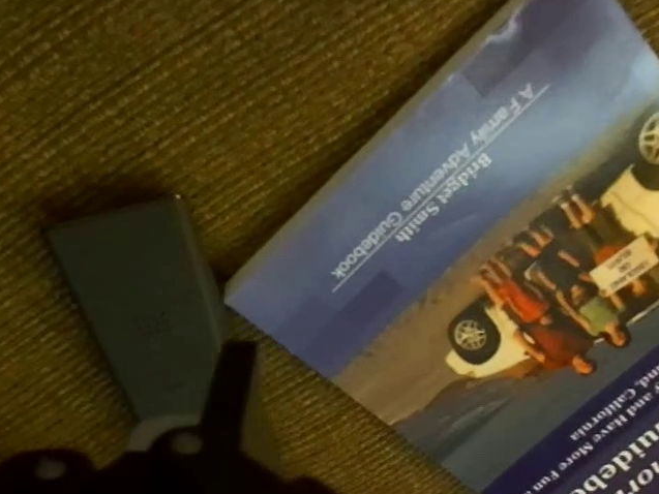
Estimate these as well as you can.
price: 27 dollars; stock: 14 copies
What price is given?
The price given is 27 dollars.
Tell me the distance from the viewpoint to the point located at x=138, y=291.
9.5 inches
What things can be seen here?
There is a guidebook, a dark grey block-like object, a ribbed fabric surface and part of a black gripper.
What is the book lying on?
The book is on a ribbed, brownish fabric surface.
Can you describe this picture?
A camera on a gripper looks down at a ribbed brownish fabric surface, where a blue guidebook and a dark grey block-like object are lying.
